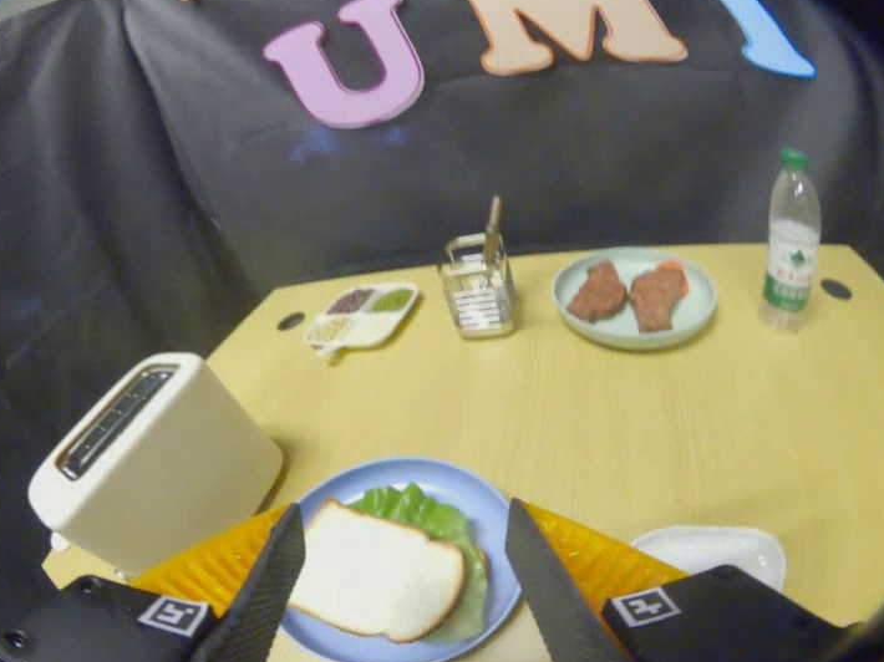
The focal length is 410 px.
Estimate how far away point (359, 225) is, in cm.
78.3
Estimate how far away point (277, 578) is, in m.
0.102
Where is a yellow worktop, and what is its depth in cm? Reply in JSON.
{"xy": [724, 439], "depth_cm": 27.4}
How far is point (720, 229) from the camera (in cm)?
53.7
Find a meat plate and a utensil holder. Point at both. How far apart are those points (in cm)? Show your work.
Meat plate: pixel (634, 330), depth: about 41.3 cm
Utensil holder: pixel (477, 288), depth: about 46.3 cm
Difference in the image plane: about 18.4 cm
Depth difference = 46.3 - 41.3 = 5.0 cm
Distance = sqrt(difference in the image plane^2 + depth difference^2) = sqrt(18.4^2 + 5.0^2) = 19.1 cm
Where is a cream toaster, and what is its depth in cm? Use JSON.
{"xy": [157, 464], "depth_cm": 26.4}
